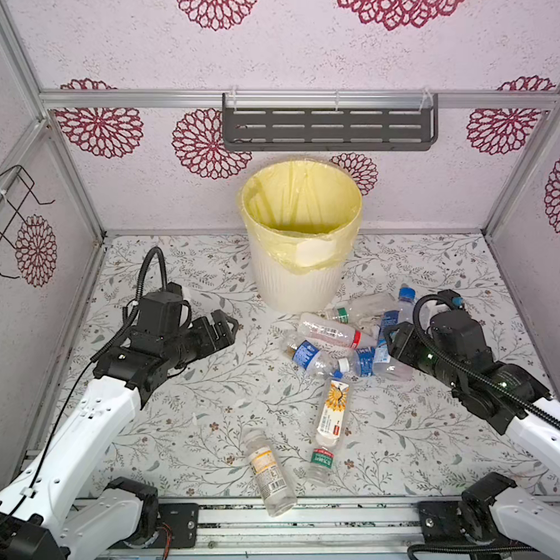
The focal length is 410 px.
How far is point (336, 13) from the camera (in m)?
0.82
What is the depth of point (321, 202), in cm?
103.8
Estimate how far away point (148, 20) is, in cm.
84.0
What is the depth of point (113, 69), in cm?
90.5
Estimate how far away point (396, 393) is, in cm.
92.0
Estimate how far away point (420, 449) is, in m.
0.84
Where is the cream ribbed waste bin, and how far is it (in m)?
(301, 246), 0.826 m
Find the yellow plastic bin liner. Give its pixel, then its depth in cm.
(303, 214), 107.9 cm
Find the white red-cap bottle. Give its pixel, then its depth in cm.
(332, 329), 96.0 cm
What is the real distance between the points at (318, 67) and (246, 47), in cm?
16.2
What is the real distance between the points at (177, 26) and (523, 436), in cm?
92.7
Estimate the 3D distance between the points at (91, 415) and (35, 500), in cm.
10.1
